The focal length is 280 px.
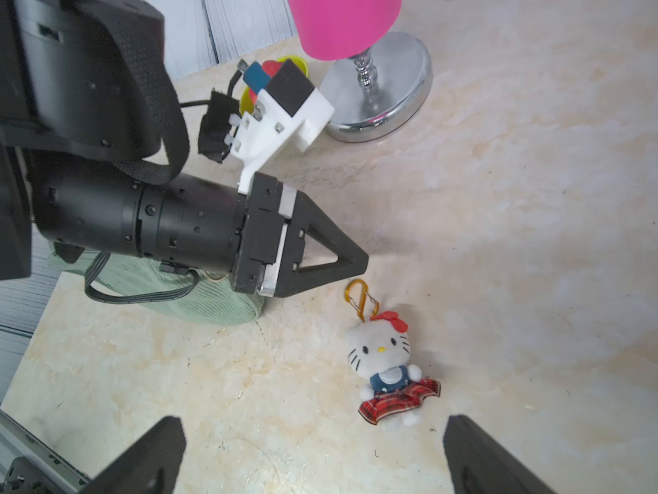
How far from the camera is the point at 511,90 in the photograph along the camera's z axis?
30.2 centimetres

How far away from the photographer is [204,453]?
28.1 centimetres

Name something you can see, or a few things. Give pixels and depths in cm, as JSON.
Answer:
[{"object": "decoration", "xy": [386, 363], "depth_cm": 21.4}, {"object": "desk", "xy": [520, 256], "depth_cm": 24.3}, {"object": "bag", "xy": [211, 307], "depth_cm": 28.3}]

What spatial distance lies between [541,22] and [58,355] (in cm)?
79.3

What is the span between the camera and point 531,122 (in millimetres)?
282

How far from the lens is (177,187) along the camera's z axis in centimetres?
15.0

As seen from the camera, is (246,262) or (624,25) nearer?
(246,262)

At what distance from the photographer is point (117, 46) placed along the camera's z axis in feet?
0.344

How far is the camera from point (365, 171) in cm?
33.3

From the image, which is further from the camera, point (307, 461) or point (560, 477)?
point (307, 461)

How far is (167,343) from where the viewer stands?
0.352 m

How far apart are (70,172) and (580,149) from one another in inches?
14.48

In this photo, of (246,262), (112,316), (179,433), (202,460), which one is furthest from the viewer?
(112,316)

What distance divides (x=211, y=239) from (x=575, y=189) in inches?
11.47

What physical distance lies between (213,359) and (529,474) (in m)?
0.323

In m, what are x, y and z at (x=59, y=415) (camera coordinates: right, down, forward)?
(-0.408, 0.237, 0.383)

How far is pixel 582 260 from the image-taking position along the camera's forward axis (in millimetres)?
226

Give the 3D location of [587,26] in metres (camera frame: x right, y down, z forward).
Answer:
(0.252, -0.201, 0.297)
